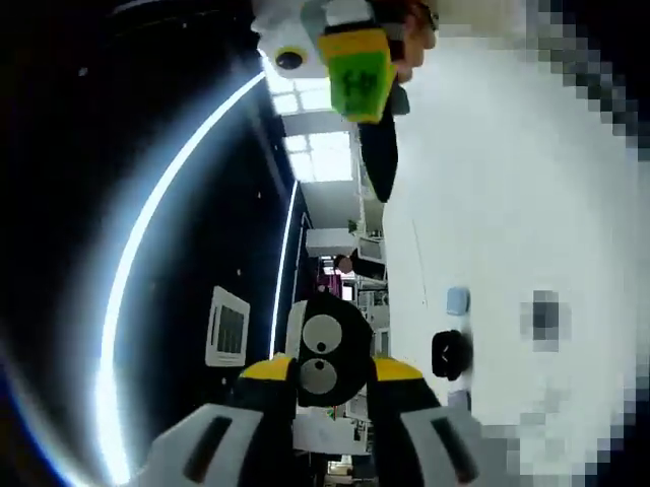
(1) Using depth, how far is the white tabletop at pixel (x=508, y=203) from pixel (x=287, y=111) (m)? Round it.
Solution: 5.2m
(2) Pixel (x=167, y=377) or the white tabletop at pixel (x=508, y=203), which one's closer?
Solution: the white tabletop at pixel (x=508, y=203)
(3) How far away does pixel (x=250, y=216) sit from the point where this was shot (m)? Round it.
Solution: 3.4m
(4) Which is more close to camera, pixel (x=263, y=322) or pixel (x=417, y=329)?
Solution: pixel (x=417, y=329)
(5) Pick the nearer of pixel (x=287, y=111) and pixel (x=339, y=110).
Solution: pixel (x=339, y=110)
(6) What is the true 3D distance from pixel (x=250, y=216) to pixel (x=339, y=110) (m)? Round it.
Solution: 3.7m
